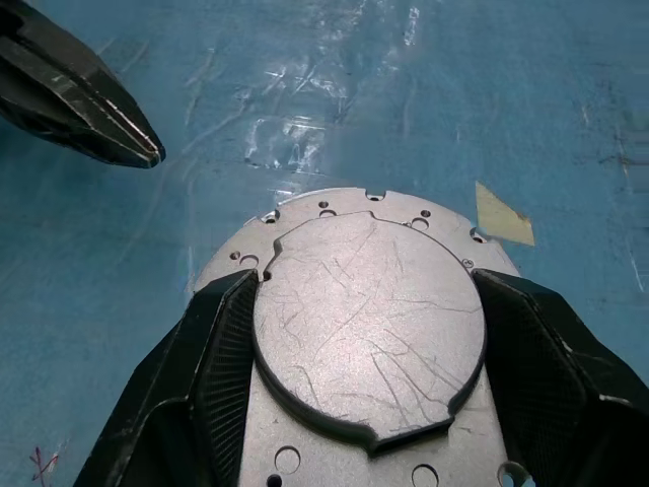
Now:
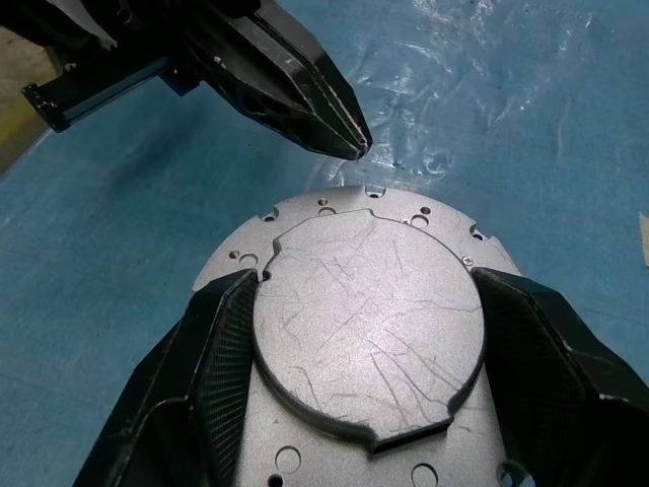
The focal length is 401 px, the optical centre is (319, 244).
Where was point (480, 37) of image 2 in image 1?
[330, 23]
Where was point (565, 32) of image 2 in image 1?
[413, 15]
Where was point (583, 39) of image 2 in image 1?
[427, 21]
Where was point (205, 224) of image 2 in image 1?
[40, 249]
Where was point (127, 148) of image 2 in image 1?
out of view
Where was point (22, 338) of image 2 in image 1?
out of view
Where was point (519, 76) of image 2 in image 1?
[369, 61]
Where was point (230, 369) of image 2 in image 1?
on the gripper
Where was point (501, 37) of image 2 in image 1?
[352, 23]
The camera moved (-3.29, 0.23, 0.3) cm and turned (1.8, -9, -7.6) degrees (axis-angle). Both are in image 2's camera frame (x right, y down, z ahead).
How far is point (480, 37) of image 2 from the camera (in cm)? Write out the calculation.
Match in image 1: (330, 23)
Lens distortion: small
Without the rotation = (330, 23) rotated by (-1.8, 9, 7.6) degrees = (422, 42)
Disparity in x = 422 − 480 = -58 px
Pixels from centre = 422 − 319 = 103 px
Depth = (focal length × move right − pixels from centre × move ahead) ÷ disparity = (401 × (-3.29) − 103 × 0.3) ÷ (-58) = (-1319.29 − 30.9) ÷ (-58) = -1350.19 ÷ (-58) = 23.3 cm
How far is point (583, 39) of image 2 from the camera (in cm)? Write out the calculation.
Match in image 1: (427, 21)
Lens distortion: small
Without the rotation = (427, 21) rotated by (-1.8, 9, 7.6) degrees = (525, 45)
Disparity in x = 525 − 583 = -58 px
Pixels from centre = 525 − 319 = 206 px
Depth = (focal length × move right − pixels from centre × move ahead) ÷ disparity = (401 × (-3.29) − 206 × 0.3) ÷ (-58) = (-1319.29 − 61.8) ÷ (-58) = -1381.09 ÷ (-58) = 23.8 cm
